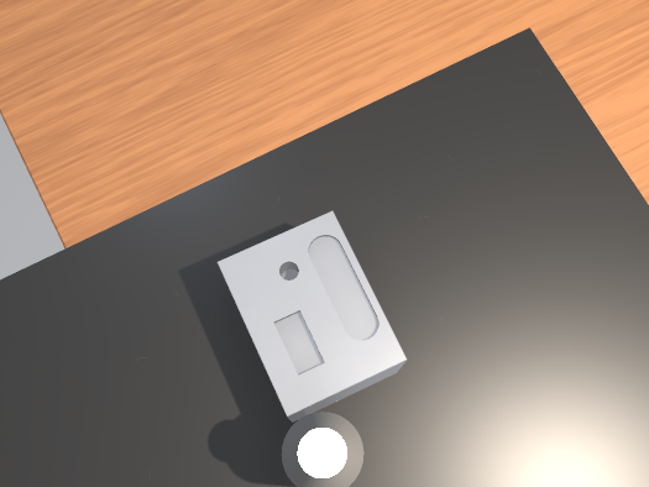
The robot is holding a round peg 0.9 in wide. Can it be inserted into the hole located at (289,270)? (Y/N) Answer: N
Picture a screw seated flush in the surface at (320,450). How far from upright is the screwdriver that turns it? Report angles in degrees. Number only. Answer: 0
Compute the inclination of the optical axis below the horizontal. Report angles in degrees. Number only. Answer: 72
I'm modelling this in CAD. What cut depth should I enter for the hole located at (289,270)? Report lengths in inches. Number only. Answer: 0.8
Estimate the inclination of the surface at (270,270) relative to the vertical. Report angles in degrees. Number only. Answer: 90
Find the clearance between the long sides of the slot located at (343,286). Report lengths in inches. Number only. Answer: 1.0
